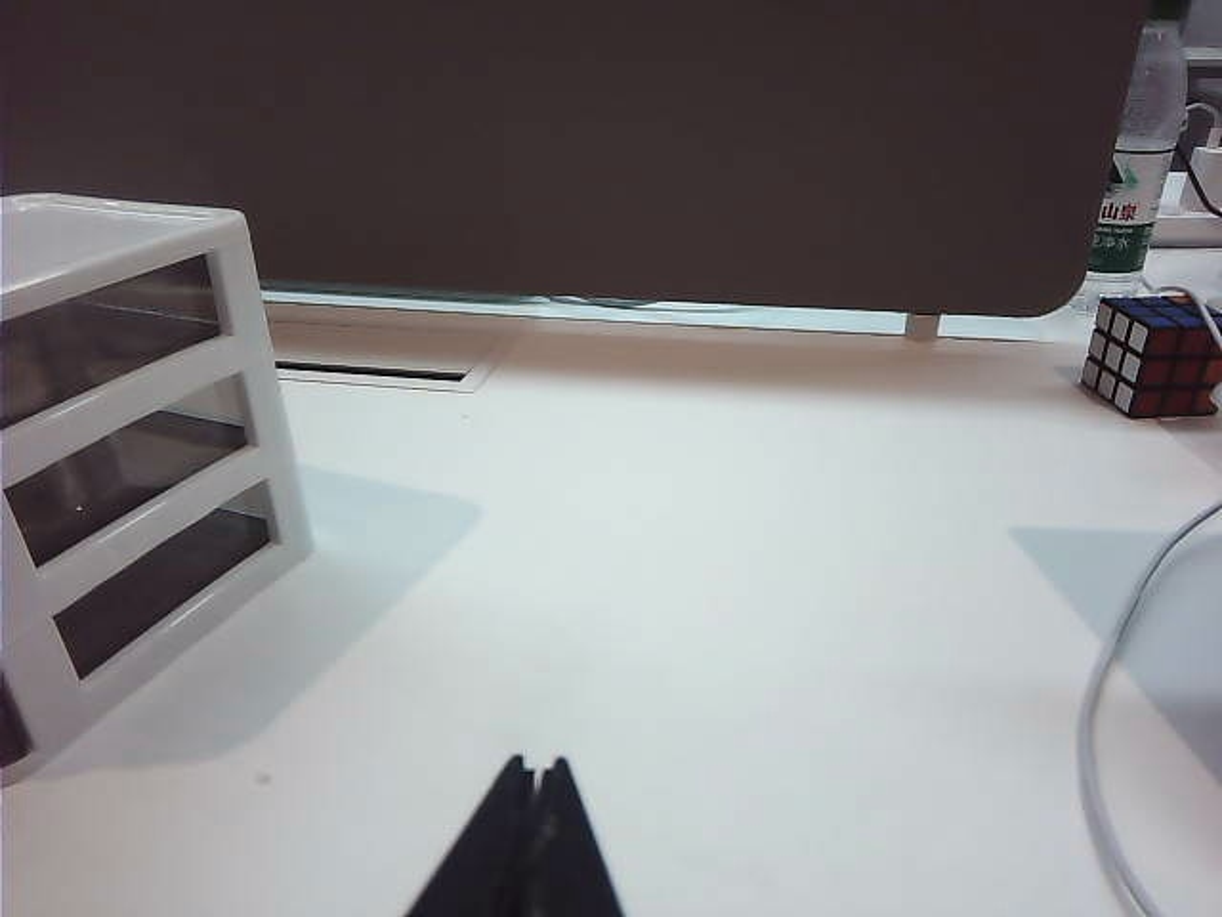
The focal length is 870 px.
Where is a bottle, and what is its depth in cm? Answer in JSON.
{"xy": [1137, 163], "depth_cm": 68.5}
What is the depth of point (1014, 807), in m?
0.285
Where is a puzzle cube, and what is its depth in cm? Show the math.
Pixel: (1150, 354)
Opposite edges: (1151, 295), (1151, 417)
Size in the image = 417 - 295 = 122 px
Physical size ≈ 7.6 cm
Depth = focal length * physical size / size in the image = 870 * 7.6 / 122 = 54.2 cm
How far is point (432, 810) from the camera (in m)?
0.287
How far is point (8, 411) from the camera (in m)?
0.279
